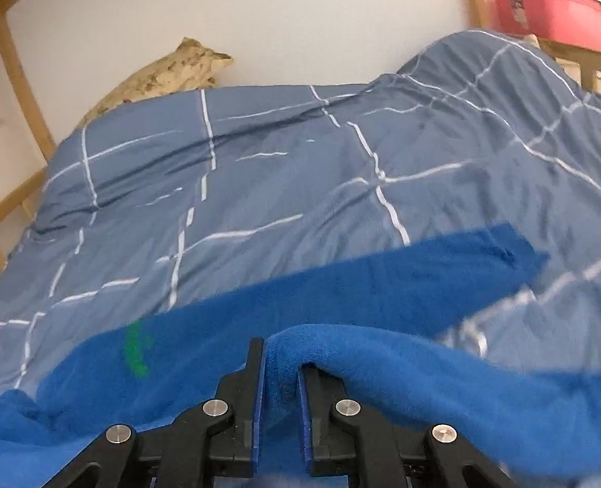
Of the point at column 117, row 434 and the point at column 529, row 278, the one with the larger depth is the point at column 529, row 278.
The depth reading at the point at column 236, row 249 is 43 centimeters.
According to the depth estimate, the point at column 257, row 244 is 42 centimeters from the camera.
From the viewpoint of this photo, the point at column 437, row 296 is 28 centimeters away.
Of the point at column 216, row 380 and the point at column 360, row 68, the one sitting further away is the point at column 360, row 68.
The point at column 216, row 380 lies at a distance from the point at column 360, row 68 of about 110 centimeters.
